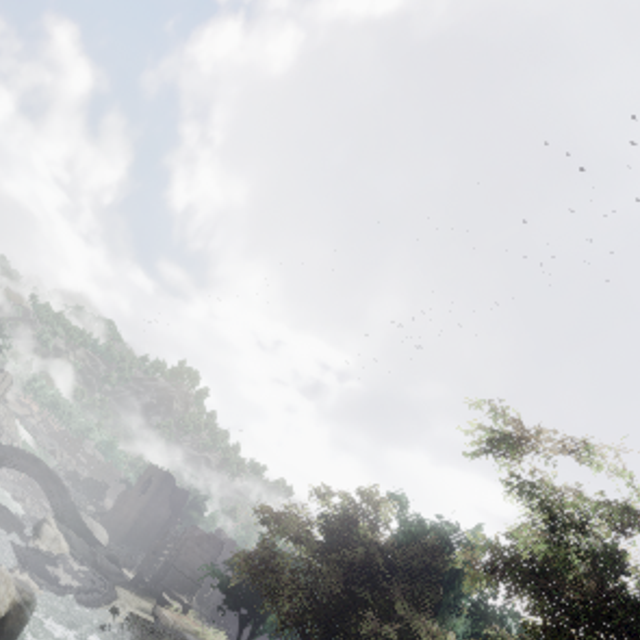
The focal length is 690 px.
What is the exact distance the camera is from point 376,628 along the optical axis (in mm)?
27767

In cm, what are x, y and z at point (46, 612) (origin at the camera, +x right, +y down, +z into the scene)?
(-1324, 1395, 3259)

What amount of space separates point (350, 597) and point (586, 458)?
19.1 metres

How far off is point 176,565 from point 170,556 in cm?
633

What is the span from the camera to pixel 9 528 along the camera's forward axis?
50.5m

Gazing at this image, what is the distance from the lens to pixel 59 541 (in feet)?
153

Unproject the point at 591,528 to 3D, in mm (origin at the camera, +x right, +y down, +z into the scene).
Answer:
(4819, 3817, 14983)

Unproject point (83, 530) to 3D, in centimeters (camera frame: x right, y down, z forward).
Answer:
(-2001, 1746, 5679)

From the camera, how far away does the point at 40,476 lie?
56.6 metres

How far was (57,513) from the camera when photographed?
56.3 m

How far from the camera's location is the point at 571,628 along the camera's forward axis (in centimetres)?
1772

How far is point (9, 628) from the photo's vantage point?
61.0ft

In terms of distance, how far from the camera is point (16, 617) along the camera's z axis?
18858 millimetres

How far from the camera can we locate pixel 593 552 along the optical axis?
15180 millimetres
